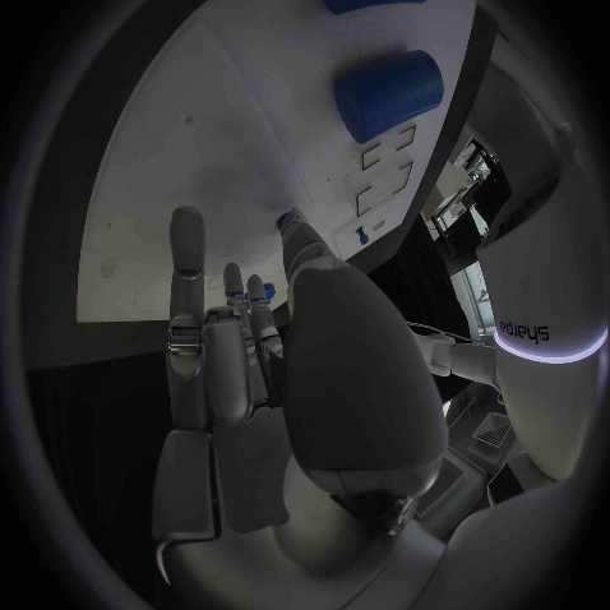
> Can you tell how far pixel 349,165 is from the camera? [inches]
5.2 inches
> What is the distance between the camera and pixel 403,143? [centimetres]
11.0 centimetres
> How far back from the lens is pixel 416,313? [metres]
1.242 metres
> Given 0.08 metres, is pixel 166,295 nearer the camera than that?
no
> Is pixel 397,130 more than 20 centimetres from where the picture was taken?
no
